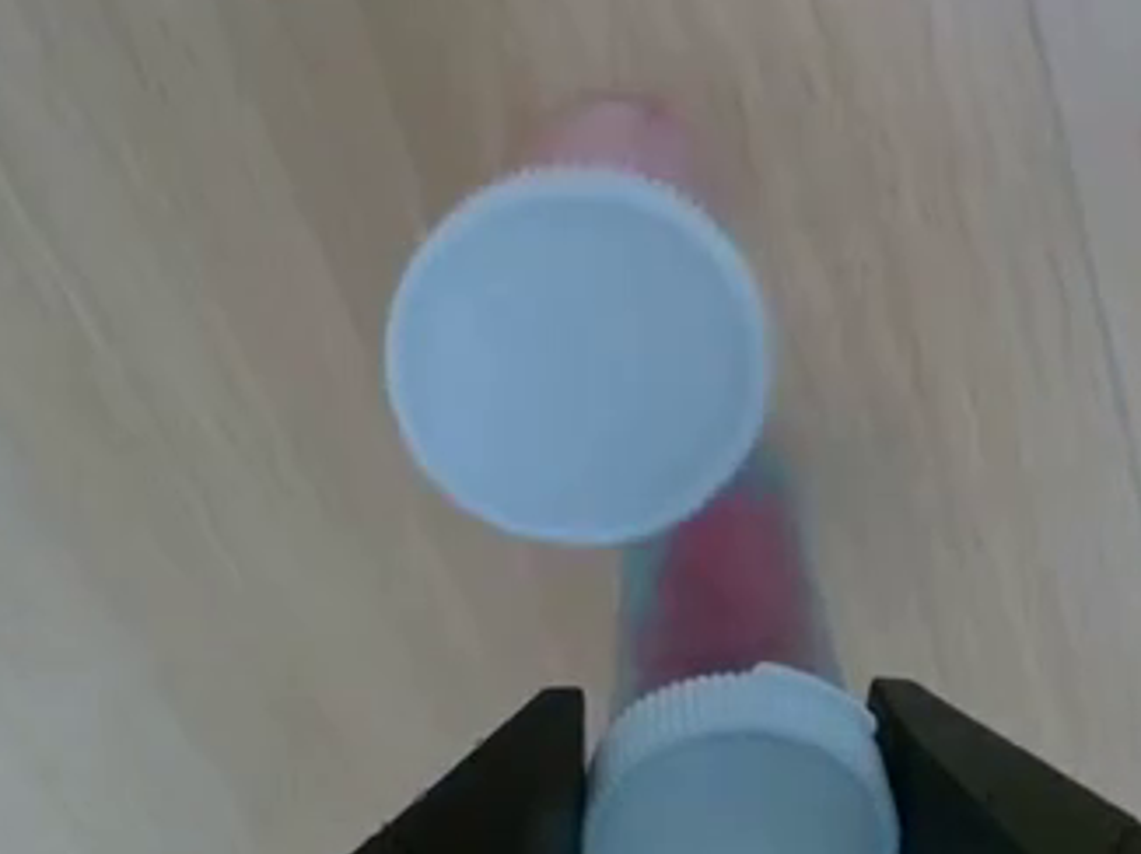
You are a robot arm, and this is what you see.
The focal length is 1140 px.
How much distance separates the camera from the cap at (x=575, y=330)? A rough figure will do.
8 centimetres
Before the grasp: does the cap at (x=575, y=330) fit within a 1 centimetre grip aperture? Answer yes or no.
No
